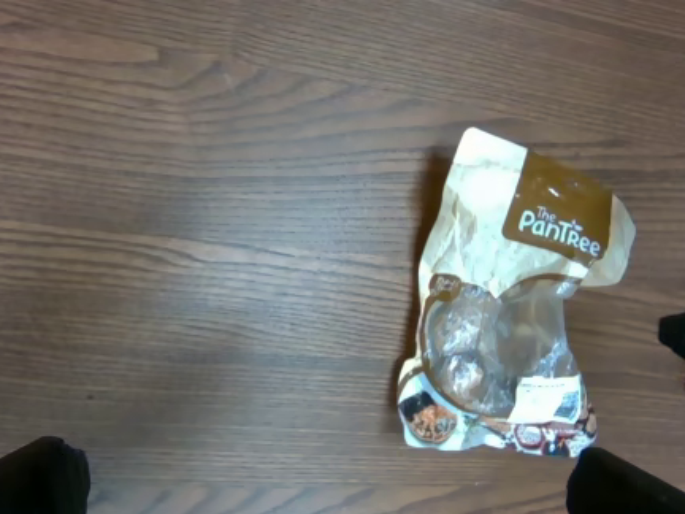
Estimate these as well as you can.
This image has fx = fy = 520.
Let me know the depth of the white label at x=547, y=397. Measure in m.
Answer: 0.346
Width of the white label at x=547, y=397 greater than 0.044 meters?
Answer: No
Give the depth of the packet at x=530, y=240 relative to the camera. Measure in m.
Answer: 0.327
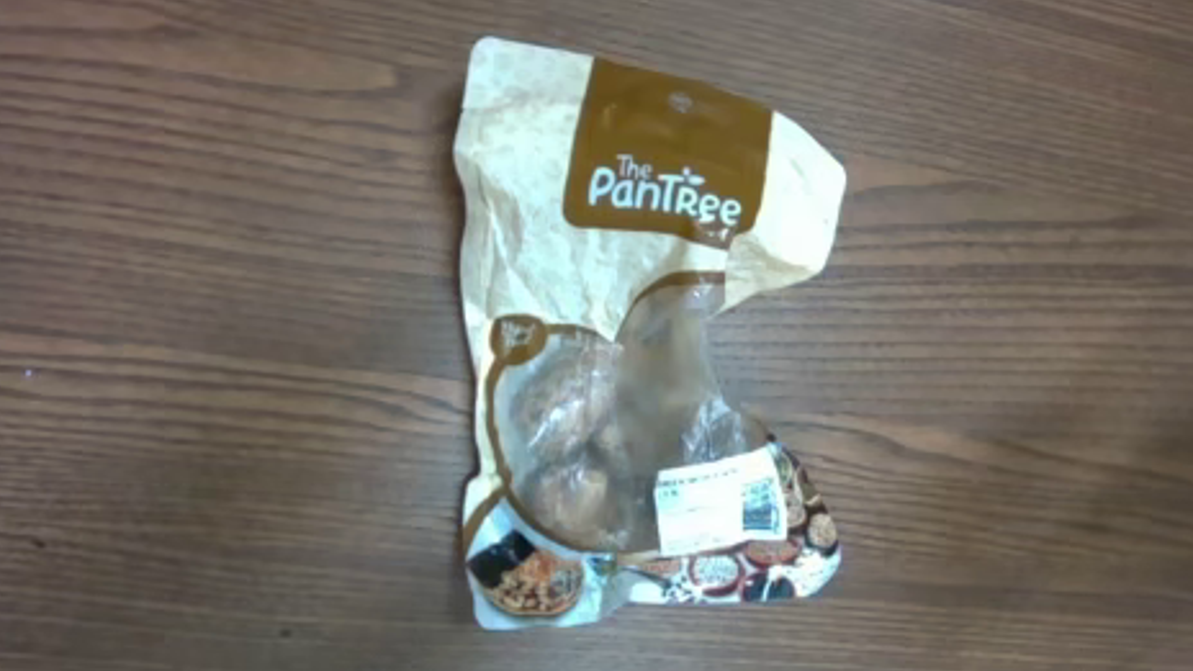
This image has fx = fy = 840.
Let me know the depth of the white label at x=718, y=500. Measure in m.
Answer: 0.306
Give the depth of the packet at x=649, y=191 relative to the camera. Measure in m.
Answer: 0.290
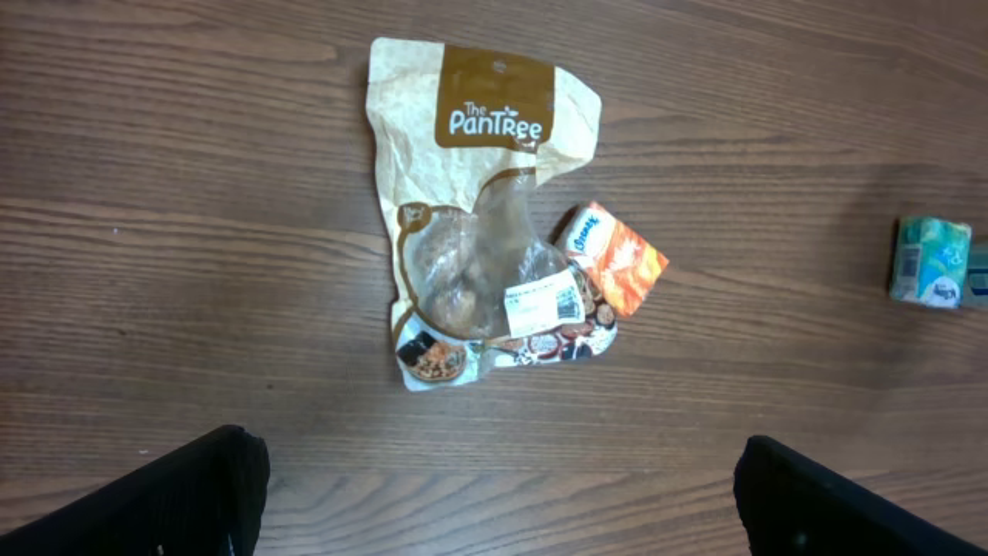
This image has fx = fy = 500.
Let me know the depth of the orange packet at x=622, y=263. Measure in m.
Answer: 0.350
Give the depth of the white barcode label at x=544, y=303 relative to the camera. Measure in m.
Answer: 0.308
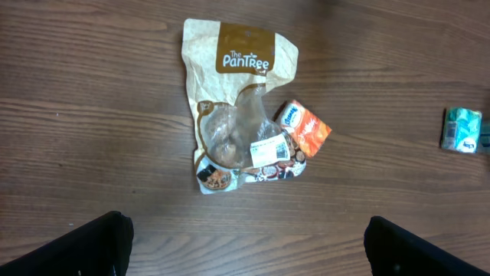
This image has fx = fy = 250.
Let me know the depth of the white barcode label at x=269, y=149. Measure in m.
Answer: 0.308
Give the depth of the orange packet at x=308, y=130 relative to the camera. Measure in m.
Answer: 0.350
